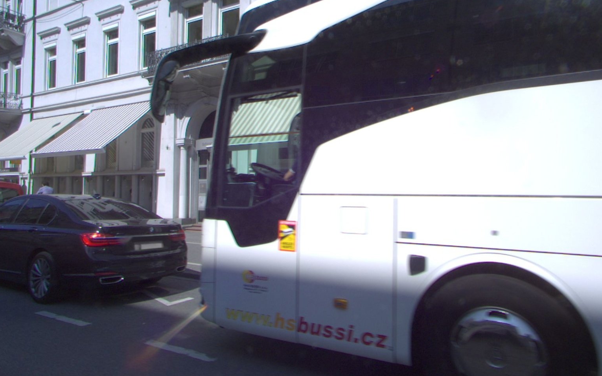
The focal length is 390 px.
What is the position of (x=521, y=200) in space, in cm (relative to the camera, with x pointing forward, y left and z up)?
(243, -143, -8)

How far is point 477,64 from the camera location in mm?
2611

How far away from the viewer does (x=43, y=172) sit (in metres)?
20.0

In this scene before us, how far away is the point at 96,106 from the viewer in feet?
59.5

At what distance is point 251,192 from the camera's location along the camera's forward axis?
3.60m

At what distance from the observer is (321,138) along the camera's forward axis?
10.4 ft

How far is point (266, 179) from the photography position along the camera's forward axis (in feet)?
12.0

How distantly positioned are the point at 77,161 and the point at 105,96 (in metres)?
3.87

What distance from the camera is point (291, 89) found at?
10.9 ft

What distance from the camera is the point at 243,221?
3.43 metres

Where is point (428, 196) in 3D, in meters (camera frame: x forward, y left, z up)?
(2.73, -0.91, -0.06)

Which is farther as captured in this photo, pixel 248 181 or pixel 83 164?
pixel 83 164

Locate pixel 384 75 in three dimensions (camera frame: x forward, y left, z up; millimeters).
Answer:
(2765, -611, 784)

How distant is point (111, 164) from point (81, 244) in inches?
569

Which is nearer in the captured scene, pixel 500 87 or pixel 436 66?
pixel 500 87

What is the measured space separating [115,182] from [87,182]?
133 cm

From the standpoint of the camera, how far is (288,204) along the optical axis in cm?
323

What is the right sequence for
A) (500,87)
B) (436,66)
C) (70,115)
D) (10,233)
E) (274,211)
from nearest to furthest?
1. (500,87)
2. (436,66)
3. (274,211)
4. (10,233)
5. (70,115)

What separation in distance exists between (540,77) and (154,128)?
52.4ft

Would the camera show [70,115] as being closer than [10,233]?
No

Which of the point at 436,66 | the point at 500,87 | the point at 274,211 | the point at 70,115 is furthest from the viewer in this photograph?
the point at 70,115

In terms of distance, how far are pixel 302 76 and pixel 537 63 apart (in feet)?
5.55

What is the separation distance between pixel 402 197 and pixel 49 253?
5.09 meters
